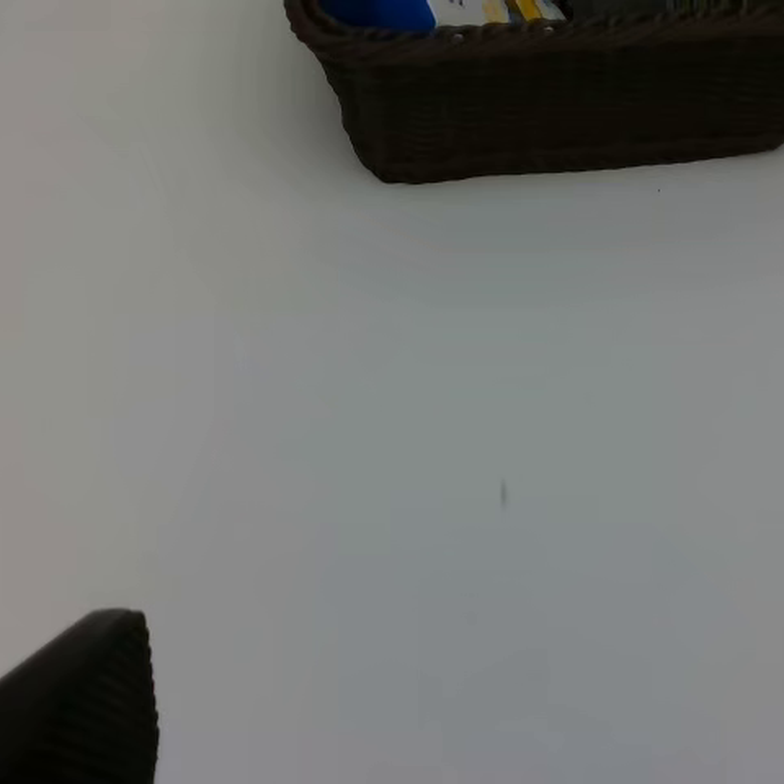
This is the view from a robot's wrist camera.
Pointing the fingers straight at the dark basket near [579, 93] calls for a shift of sixty millimetres right and twenty-three millimetres up.
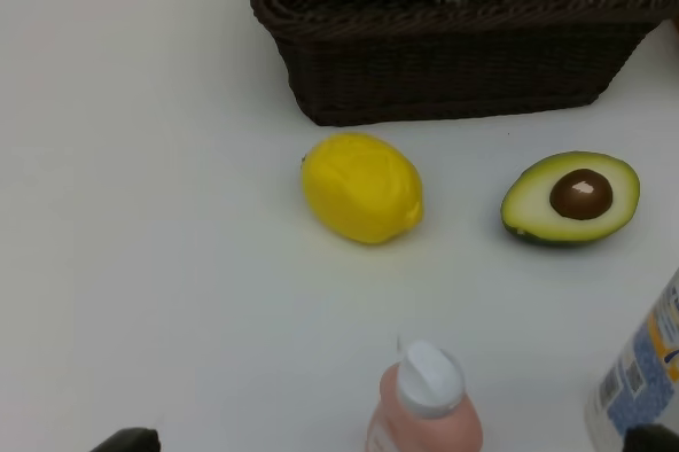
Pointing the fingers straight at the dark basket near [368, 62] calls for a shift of four millimetres left and twenty-seven millimetres up.
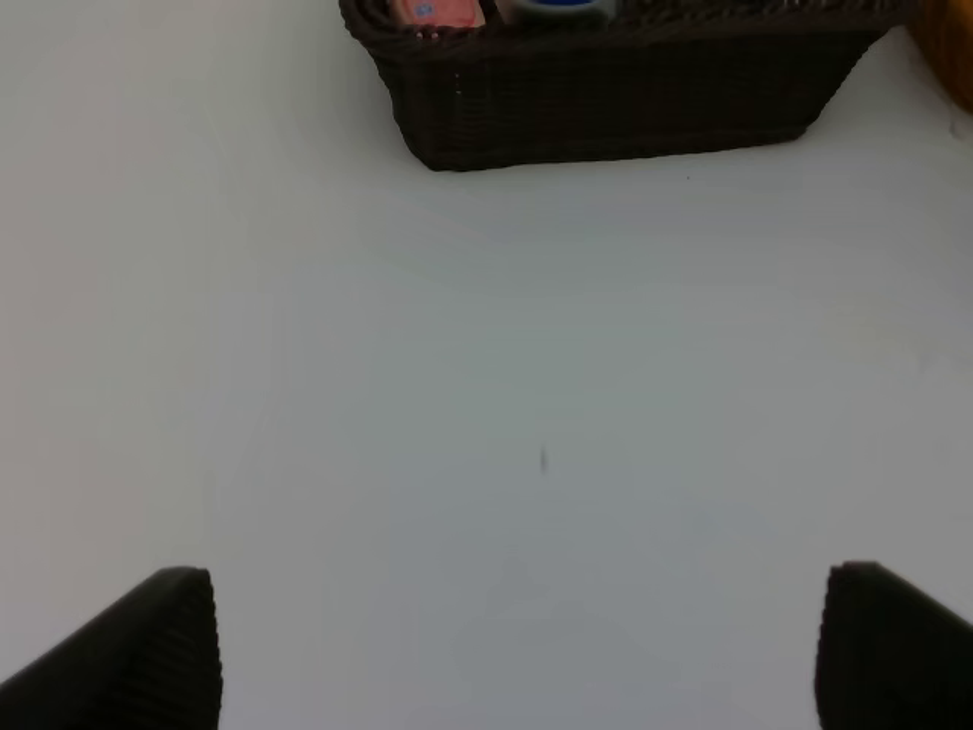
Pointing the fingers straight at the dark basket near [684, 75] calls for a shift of ninety-six millimetres right and twenty-nine millimetres up.
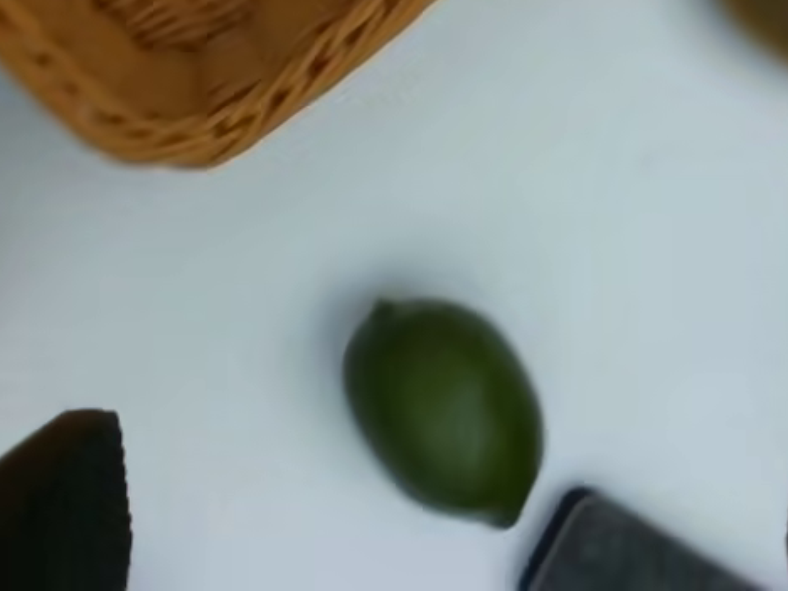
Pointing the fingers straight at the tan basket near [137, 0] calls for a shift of ninety-four millimetres left and six millimetres up.
